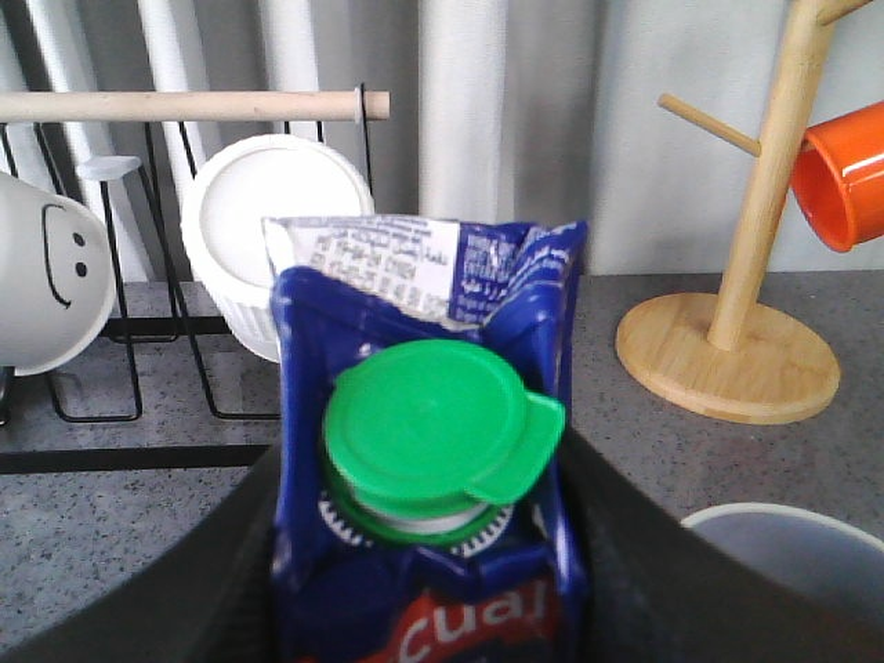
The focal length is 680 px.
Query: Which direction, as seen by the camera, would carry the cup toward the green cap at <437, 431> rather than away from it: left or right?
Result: left
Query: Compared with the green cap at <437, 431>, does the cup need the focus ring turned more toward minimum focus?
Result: no
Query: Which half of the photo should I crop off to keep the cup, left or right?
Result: left
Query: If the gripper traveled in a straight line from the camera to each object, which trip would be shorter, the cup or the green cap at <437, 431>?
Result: the green cap
